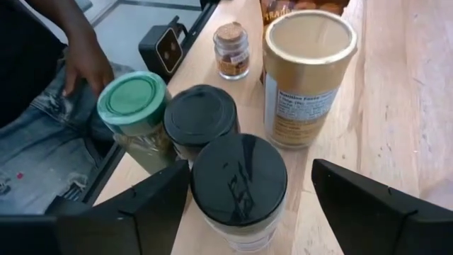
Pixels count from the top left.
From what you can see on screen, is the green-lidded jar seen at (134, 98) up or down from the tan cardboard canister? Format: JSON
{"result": "down"}

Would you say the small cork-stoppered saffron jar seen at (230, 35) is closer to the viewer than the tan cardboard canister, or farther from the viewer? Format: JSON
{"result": "farther"}

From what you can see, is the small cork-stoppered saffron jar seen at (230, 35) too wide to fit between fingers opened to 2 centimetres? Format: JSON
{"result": true}

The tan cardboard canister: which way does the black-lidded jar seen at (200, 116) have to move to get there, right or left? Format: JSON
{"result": "right"}

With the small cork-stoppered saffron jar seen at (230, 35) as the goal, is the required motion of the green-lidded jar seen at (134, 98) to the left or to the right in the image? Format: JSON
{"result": "right"}

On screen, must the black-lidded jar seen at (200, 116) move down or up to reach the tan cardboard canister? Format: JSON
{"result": "up"}

